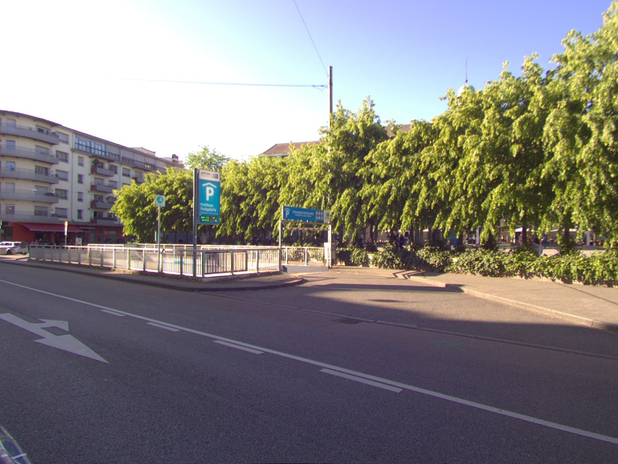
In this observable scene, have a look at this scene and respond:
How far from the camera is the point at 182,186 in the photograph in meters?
33.0

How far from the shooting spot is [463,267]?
50.7 ft

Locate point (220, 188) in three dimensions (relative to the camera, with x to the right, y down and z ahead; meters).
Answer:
(-3.44, -1.64, 14.80)

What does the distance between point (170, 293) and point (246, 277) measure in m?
3.47

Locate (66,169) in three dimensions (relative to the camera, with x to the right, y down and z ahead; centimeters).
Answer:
(-3752, -943, 5808)

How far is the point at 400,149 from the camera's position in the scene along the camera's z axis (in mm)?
17414

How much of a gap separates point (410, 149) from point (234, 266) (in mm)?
8850

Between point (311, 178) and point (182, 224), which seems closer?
point (311, 178)

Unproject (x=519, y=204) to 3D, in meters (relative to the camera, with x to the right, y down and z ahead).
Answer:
(7.49, -0.95, 14.03)

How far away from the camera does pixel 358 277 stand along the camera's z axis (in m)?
16.2

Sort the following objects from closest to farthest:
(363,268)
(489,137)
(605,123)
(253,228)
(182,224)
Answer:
(605,123), (489,137), (363,268), (253,228), (182,224)

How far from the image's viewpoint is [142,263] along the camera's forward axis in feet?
51.1

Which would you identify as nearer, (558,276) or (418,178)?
(558,276)

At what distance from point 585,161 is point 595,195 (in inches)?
59.7

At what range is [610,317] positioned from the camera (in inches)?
298

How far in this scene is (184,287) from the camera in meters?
12.5

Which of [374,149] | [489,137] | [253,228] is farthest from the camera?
[253,228]

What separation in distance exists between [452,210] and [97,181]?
65014mm

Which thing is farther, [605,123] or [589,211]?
[589,211]

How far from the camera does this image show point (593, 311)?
8239mm

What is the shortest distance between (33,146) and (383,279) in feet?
189

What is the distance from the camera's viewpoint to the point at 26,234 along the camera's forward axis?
171 feet

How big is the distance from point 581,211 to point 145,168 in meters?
77.8
